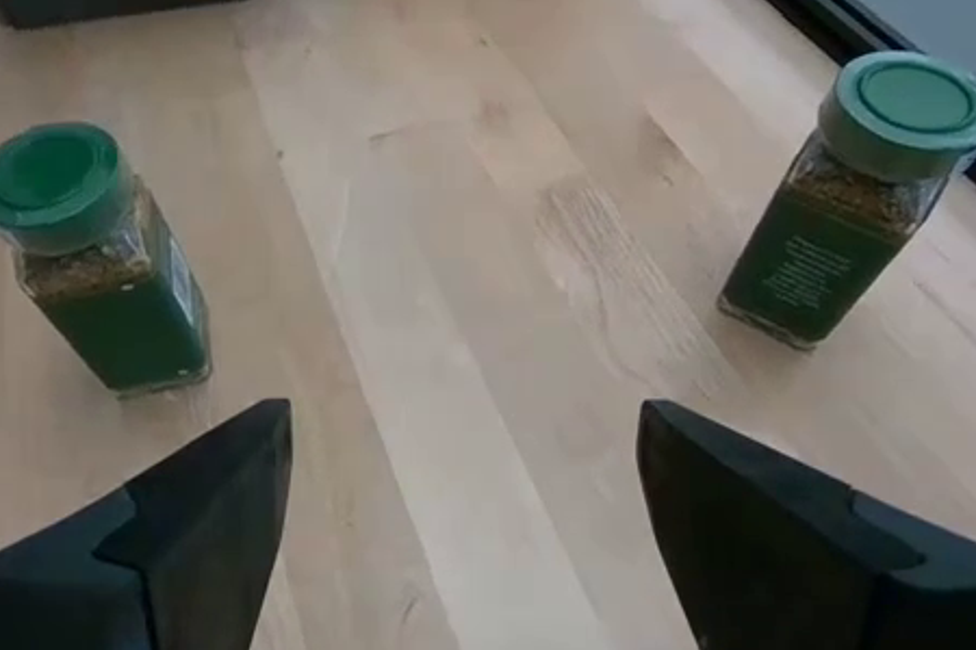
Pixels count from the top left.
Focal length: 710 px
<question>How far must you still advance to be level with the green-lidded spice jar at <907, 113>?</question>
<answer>11.4 centimetres</answer>
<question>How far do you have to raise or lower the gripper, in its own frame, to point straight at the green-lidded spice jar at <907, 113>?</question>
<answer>3.7 centimetres up</answer>
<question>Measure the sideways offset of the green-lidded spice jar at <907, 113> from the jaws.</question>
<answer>13.8 centimetres to the right</answer>
